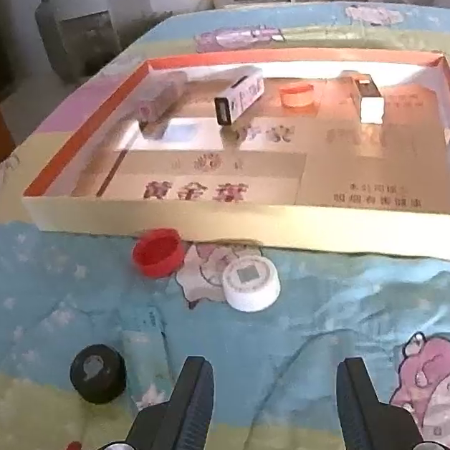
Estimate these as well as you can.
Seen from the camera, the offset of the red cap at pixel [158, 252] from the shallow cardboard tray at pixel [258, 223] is 61 millimeters to the left, 16 millimeters down and 14 millimeters forward.
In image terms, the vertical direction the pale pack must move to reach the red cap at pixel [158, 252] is down.
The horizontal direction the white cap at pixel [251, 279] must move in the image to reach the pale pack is left.
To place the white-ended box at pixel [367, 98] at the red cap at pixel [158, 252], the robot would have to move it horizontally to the left in the image.
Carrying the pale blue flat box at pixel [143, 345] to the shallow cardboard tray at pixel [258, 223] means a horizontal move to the right in the frame.
